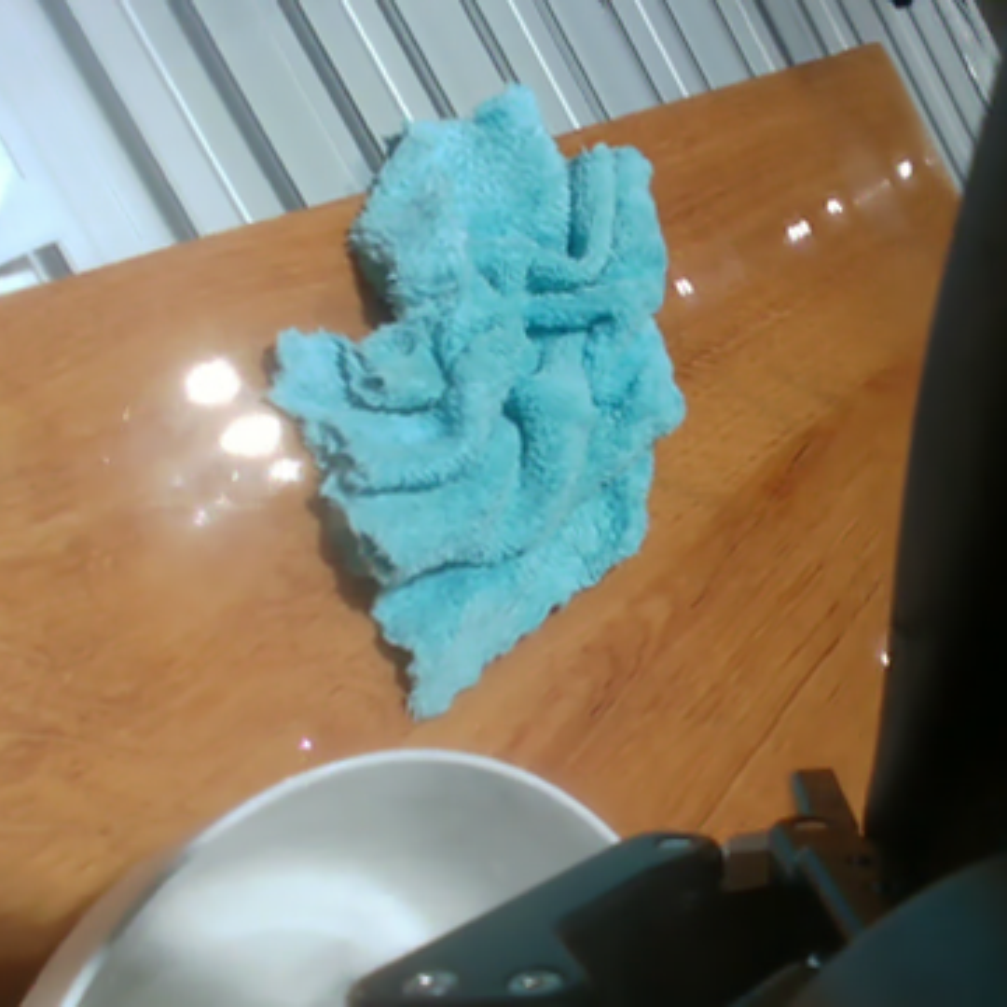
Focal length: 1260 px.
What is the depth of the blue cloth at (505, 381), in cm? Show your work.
Physical span ≈ 16.9 cm
Endpoints: (400, 145), (594, 579)
Span in the image = sqrt((594 - 400)^2 + (579 - 145)^2) = 475 px
Distance = focal length * physical span / span in the image = 1260 * 16.9 / 475 = 44.8 cm
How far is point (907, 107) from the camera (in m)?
0.790
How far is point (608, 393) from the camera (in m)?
0.472
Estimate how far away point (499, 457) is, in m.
0.425
